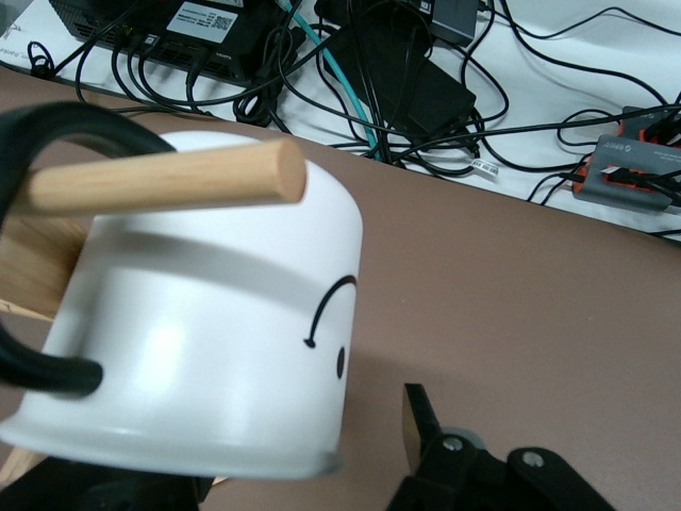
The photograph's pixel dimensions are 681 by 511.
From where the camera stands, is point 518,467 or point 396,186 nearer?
point 518,467

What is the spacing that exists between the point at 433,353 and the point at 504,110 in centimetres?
32.0

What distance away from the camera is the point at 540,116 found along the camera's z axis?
1.660 feet

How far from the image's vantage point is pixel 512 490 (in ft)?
0.332

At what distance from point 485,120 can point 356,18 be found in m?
0.198

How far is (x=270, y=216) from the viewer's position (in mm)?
108

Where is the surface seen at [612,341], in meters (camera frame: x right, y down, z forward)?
(0.257, 0.078, 0.391)

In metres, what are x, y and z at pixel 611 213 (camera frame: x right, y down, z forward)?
(0.299, -0.052, 0.457)

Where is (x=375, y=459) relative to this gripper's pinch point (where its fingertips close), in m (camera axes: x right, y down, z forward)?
(0.037, 0.106, 0.183)

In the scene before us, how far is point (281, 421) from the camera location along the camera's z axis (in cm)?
9.7

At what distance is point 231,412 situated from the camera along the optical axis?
0.300 feet

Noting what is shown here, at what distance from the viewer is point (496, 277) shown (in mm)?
413

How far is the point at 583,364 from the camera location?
38.2cm

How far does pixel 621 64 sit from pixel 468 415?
50.6 centimetres

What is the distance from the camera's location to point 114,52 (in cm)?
50.1

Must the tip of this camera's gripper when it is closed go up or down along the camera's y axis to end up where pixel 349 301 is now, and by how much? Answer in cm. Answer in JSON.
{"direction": "up", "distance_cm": 4.9}

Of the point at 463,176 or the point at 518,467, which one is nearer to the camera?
the point at 518,467

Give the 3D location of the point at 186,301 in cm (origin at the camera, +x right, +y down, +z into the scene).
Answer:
(-3.6, 1.0, 9.5)

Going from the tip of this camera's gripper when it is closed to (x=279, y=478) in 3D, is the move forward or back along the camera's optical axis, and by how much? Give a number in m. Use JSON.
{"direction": "back", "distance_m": 0.072}

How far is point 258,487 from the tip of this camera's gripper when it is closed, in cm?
22.0

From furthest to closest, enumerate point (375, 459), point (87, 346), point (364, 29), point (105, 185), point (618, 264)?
point (364, 29), point (618, 264), point (375, 459), point (87, 346), point (105, 185)

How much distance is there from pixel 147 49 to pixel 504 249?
1.575ft

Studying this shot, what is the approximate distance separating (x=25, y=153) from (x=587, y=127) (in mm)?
566

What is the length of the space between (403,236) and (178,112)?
30.3 centimetres

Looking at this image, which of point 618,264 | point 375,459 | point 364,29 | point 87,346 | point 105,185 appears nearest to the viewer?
point 105,185

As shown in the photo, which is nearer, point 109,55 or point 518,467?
point 518,467

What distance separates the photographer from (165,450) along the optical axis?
0.084 metres
